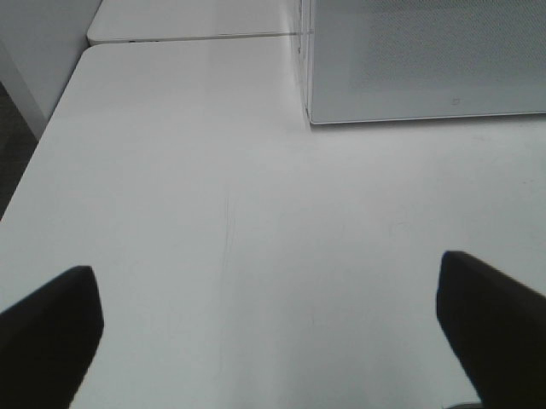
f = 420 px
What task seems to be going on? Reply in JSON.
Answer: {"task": "unclear", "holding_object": false}
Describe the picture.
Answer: Two dark gripper fingers reach in from the lower corners over a mostly bare, pale surface, with a grey panel-like object at the top right.
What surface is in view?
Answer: It is a smooth white tabletop.
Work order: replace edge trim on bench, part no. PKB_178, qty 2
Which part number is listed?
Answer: PKB_178
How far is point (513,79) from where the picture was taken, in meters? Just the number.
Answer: 0.494
